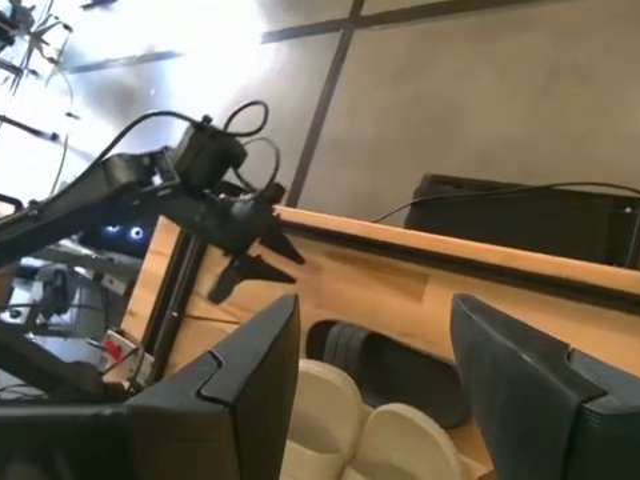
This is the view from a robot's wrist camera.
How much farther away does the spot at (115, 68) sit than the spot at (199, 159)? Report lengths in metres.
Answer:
3.01 m
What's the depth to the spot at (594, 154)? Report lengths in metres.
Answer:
1.25 m
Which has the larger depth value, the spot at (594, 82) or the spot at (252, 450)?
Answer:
The spot at (594, 82)
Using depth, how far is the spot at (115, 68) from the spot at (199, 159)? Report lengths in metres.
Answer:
3.59 m
